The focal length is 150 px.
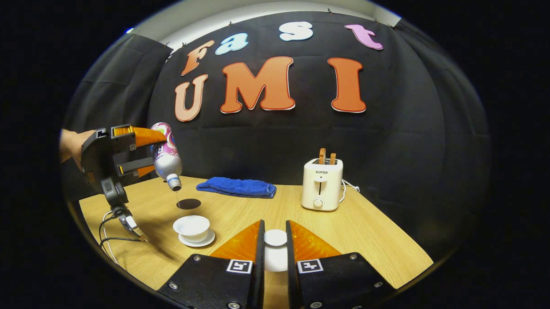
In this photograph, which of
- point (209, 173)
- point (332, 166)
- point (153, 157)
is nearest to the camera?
point (153, 157)

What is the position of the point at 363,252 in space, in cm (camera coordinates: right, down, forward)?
(18.2, 22.3, 18.6)

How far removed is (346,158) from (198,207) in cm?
61.5

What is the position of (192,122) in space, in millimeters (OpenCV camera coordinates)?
(-480, -212, 729)

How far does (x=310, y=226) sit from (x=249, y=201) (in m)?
0.264

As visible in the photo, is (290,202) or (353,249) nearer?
(353,249)

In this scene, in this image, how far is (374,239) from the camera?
0.218 meters

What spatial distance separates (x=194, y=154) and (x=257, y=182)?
0.426m

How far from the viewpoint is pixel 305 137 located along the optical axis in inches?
23.25

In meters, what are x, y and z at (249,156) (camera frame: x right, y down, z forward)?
(-0.123, 0.013, 0.680)

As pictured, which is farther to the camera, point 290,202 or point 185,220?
point 290,202

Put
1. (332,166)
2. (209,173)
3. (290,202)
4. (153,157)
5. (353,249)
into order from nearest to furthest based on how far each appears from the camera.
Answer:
(353,249)
(153,157)
(332,166)
(290,202)
(209,173)

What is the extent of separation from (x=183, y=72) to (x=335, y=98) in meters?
1.008

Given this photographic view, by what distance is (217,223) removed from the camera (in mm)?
332

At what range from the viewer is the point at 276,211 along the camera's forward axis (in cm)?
42.2

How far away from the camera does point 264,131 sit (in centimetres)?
63.6

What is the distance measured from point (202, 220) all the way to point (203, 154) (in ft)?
1.857

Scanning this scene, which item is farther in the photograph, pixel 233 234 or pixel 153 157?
pixel 233 234

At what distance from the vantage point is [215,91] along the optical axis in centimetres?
66.0

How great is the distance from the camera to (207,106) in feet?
2.249

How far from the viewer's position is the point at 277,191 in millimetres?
617

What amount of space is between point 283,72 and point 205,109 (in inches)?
18.06

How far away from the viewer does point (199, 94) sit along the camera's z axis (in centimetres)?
69.0
